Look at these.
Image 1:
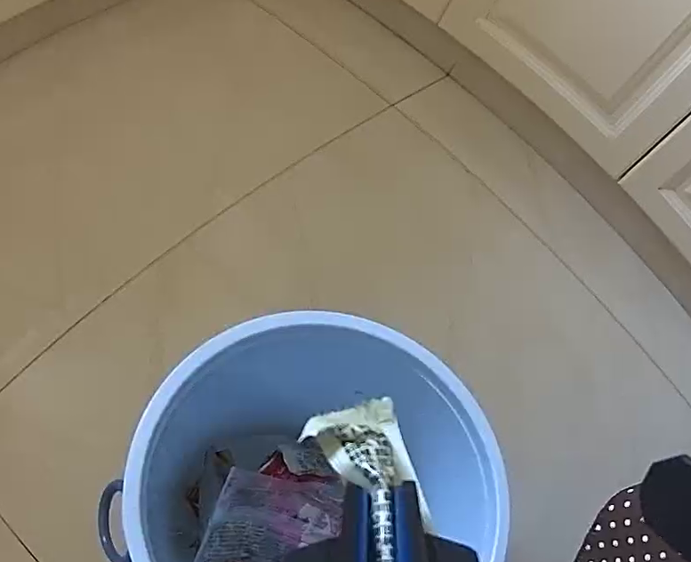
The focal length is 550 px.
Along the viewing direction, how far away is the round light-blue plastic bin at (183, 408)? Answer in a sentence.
Measured from the camera, the round light-blue plastic bin at (183, 408) is 13.3 inches away.
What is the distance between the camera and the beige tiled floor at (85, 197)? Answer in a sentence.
The photo places the beige tiled floor at (85, 197) at a depth of 25.3 inches.
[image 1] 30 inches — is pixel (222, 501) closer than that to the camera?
yes
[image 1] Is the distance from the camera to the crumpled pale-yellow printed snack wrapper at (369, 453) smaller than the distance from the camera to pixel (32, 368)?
yes
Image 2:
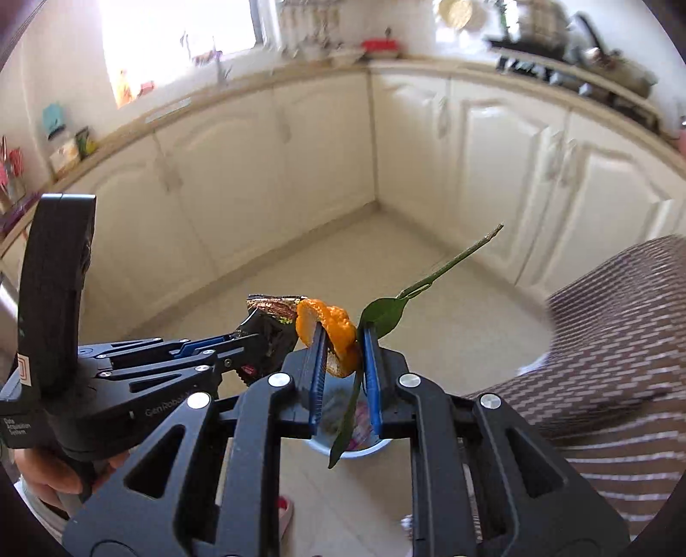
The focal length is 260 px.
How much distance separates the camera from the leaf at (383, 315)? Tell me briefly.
The leaf at (383, 315) is at a depth of 5.1 inches.
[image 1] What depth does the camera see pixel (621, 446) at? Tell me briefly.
The camera is separated from pixel (621, 446) by 27.3 inches.
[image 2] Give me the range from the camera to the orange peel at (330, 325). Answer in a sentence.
The orange peel at (330, 325) is at a depth of 4.4 inches.
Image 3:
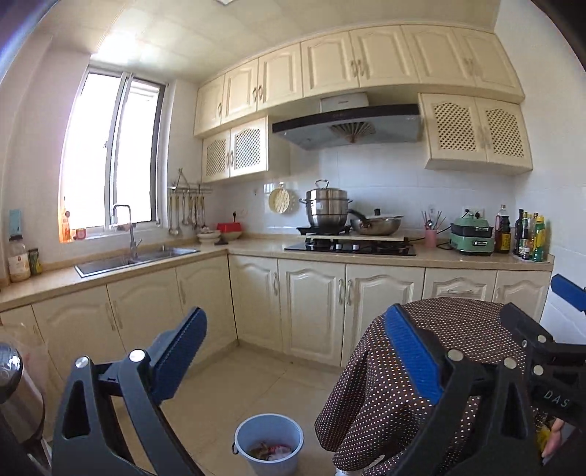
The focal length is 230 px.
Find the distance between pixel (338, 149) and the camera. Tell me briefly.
The camera depth at pixel (338, 149) is 63.7 inches.
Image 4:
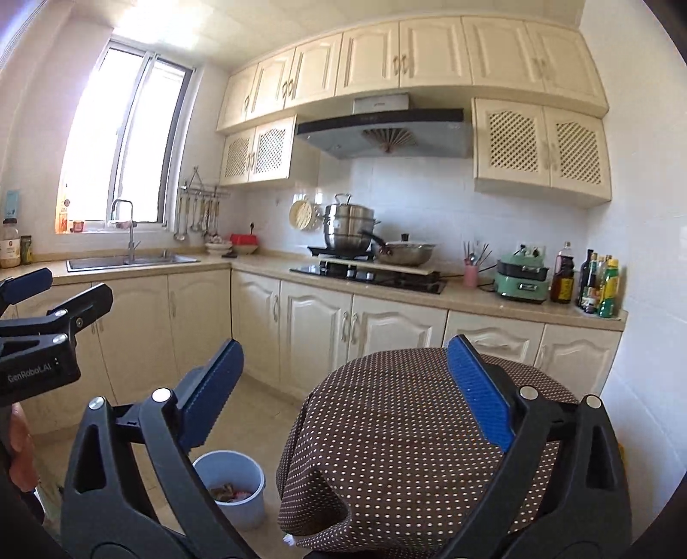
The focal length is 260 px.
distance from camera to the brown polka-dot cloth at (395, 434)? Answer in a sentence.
The z-distance from the camera to the brown polka-dot cloth at (395, 434) is 13.3 inches.
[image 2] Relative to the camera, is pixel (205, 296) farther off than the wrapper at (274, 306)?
yes
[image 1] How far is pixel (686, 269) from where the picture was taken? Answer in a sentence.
From where the picture was taken, pixel (686, 269) is about 31.9 inches away.
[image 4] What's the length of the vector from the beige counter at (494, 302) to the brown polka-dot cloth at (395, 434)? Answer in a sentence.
distance from the beige counter at (494, 302) to the brown polka-dot cloth at (395, 434) is roughly 31.2 inches
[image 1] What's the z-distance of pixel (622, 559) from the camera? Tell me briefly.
The range from the camera to pixel (622, 559) is 10.7 inches.
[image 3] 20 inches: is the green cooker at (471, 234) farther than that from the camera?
yes
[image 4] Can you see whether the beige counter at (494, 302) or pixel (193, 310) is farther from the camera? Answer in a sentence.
Of the two, the beige counter at (494, 302) and pixel (193, 310), the farther is pixel (193, 310).
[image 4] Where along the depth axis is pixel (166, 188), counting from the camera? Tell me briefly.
Looking through the camera, pixel (166, 188) is about 63.6 inches away.
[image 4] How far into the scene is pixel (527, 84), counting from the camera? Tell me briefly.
Pixel (527, 84) lies at roughly 31.4 inches from the camera.
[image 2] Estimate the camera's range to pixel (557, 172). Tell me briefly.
Along the camera's viewing axis, pixel (557, 172) is 20.6 inches out.
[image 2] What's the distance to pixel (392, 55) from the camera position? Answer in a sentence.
The distance from the camera to pixel (392, 55) comes out to 48.2 inches.
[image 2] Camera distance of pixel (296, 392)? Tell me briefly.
In camera coordinates, pixel (296, 392) has a depth of 3.0 inches.
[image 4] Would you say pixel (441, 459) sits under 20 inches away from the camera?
yes
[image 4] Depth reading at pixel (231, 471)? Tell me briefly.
The distance from the camera to pixel (231, 471) is 26.1 inches.
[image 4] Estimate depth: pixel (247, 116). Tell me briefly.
The distance from the camera to pixel (247, 116) is 63.2 inches.
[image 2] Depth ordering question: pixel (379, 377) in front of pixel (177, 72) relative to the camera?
yes
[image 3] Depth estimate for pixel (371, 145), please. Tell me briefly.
The camera is separated from pixel (371, 145) by 58.8 inches.
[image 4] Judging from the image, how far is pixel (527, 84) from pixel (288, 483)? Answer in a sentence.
The segment joining pixel (527, 84) and pixel (288, 483) has a length of 64.1 inches.
